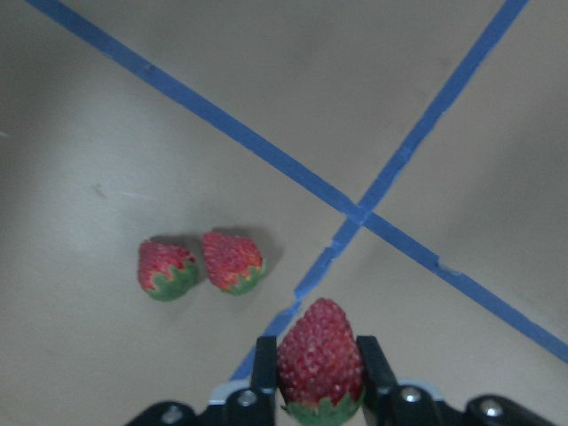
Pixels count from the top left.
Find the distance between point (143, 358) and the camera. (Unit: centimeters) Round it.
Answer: 25cm
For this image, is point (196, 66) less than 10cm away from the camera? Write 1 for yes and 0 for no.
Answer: 0
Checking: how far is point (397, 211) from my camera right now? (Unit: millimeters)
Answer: 233mm
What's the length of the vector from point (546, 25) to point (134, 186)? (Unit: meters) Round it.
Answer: 0.23m
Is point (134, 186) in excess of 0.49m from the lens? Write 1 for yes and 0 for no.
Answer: 0
